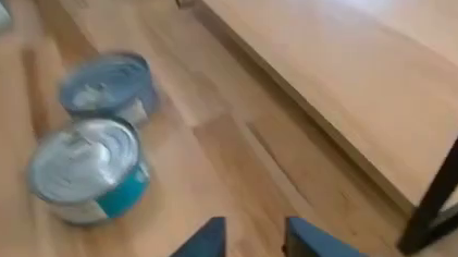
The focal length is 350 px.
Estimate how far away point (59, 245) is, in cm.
25.4
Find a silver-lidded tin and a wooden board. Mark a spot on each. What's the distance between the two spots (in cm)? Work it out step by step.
Silver-lidded tin: at (87, 168), depth ≈ 25.4 cm
Wooden board: at (385, 45), depth ≈ 28.2 cm
Offset across the image ≈ 24.8 cm
Depth offset = 28.2 − 25.4 = 2.8 cm
Total distance = √(offset across the image² + depth offset²) = √(24.8² + 2.8²) = 25.0 cm
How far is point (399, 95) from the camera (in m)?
0.245
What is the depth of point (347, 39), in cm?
29.2
